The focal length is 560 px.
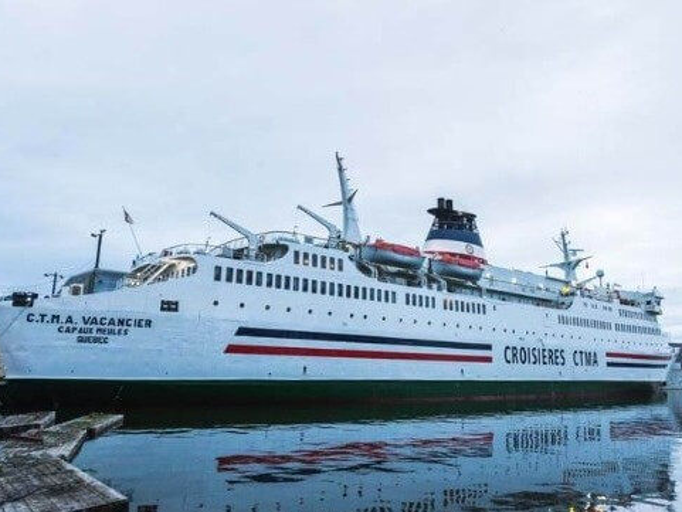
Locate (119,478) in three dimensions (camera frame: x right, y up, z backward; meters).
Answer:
(-4.61, -4.64, -11.64)

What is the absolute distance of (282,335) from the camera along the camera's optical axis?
28859mm

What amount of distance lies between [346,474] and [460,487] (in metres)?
2.57

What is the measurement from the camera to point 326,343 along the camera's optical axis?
30.4 m

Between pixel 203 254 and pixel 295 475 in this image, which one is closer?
pixel 295 475

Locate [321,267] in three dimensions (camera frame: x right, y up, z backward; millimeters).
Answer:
(-1128, -648, -31654)

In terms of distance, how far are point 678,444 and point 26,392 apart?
2490 centimetres

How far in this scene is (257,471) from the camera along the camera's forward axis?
1287 centimetres

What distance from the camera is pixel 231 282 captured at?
27851 mm

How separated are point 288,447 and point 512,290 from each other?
104ft

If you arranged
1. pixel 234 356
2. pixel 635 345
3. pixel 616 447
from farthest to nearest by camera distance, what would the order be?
pixel 635 345 → pixel 234 356 → pixel 616 447

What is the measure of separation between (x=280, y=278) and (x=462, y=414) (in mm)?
11802

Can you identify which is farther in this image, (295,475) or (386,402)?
(386,402)

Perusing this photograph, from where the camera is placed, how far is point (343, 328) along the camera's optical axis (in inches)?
1237

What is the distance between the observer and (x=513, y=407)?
117ft

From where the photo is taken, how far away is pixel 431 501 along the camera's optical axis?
10.5 m

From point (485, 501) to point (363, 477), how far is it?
2.97 m

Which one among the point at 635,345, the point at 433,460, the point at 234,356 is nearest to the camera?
the point at 433,460

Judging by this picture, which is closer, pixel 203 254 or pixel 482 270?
pixel 203 254

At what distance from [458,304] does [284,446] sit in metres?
23.7

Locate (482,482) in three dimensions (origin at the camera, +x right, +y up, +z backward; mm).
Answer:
(3045, -4885, -12197)

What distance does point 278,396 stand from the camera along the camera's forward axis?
28.6 metres

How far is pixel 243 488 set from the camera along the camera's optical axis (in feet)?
36.6
